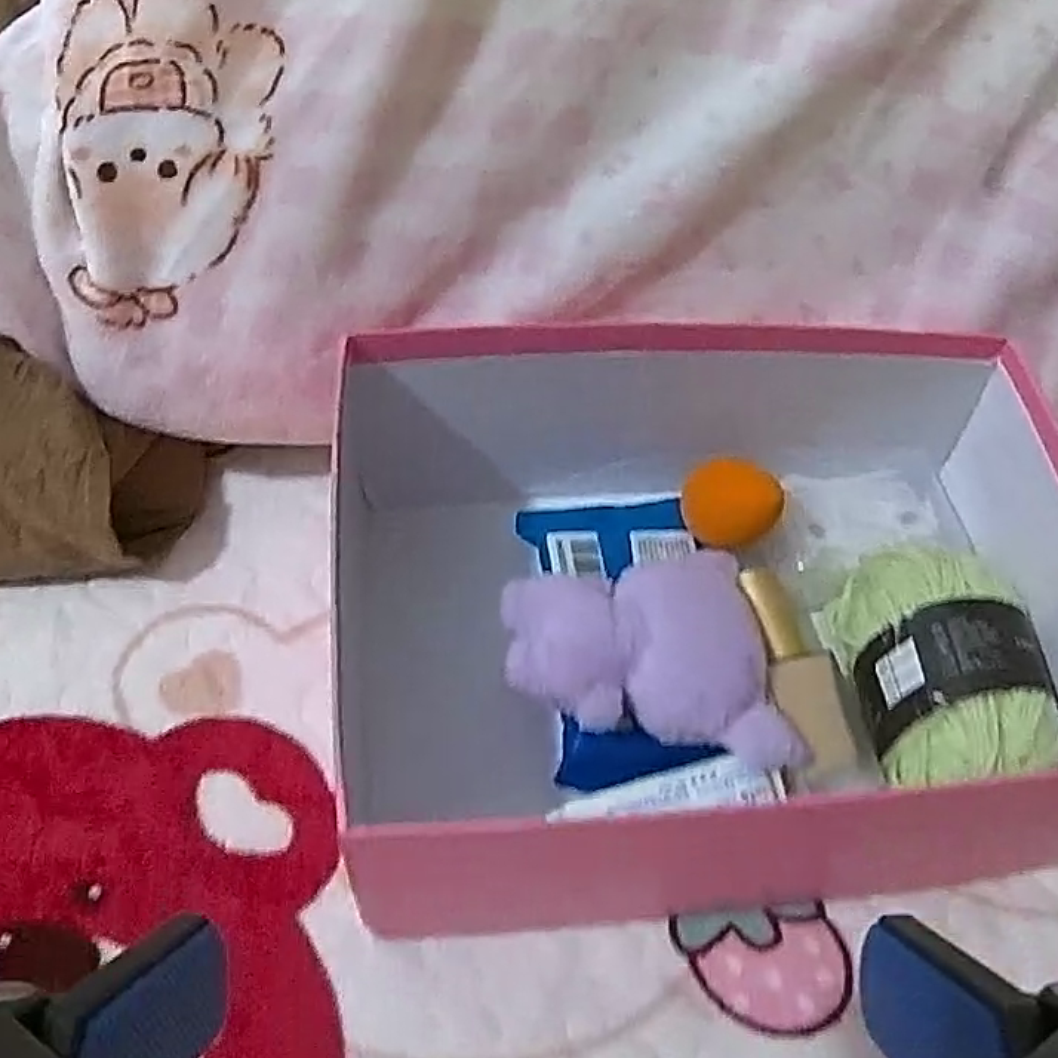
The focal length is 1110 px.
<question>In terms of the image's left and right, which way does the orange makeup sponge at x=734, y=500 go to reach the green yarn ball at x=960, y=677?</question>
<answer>right</answer>
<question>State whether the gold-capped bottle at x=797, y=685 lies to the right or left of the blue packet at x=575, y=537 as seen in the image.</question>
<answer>right</answer>
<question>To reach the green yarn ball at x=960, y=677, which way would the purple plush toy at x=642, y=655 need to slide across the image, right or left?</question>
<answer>right</answer>
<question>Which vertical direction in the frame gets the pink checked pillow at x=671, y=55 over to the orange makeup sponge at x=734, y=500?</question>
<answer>down</answer>
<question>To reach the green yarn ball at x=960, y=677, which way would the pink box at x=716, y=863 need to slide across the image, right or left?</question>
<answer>right</answer>
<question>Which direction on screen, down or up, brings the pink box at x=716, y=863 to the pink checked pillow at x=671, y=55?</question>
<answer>up</answer>
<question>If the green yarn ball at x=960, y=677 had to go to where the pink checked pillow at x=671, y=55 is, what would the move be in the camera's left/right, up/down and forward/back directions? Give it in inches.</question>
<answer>left 4.2 inches, up 9.6 inches, back 0.6 inches</answer>
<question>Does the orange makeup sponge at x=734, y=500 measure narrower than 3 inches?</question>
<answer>yes</answer>
